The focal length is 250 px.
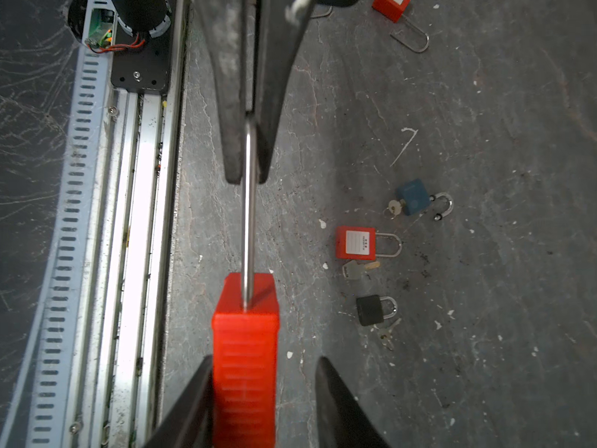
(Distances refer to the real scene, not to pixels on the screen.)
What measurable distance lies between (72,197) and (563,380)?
0.682m

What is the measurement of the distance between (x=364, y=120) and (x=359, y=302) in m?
0.239

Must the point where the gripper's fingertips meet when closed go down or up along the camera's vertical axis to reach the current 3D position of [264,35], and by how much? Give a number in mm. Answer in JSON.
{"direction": "up", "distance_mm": 99}

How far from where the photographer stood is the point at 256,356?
74 mm

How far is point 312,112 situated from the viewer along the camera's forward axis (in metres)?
0.361

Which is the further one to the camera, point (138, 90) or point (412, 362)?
point (412, 362)

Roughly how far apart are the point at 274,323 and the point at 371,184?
1.053 ft

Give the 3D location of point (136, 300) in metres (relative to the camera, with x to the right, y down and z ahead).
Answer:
(-0.197, 0.086, 0.283)

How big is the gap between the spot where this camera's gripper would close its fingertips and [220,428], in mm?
28

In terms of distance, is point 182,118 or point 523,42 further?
point 523,42

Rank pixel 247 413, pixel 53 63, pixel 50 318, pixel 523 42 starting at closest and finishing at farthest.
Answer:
pixel 247 413, pixel 50 318, pixel 53 63, pixel 523 42

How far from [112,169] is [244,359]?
324 mm

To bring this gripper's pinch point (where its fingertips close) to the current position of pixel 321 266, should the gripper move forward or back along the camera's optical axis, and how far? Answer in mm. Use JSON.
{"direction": "forward", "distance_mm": 244}

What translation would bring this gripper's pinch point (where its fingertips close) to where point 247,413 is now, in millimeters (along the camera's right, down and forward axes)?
(-3, 3, -19)

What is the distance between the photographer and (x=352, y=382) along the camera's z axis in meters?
0.329

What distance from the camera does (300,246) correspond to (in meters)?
0.334

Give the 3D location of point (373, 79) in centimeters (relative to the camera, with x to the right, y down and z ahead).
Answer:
(10.8, -19.9, 38.8)

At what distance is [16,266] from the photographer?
25.4 centimetres

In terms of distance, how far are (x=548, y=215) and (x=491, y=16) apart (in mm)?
306

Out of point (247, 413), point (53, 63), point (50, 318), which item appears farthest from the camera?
point (53, 63)

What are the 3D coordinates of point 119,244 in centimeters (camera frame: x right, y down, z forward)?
(-22.0, 2.4, 28.5)

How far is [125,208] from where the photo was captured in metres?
0.291

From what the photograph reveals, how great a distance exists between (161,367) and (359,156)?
363mm

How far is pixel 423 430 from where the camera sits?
1.121 feet

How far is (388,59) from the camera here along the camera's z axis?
398 mm

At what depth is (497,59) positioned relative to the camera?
1.439ft
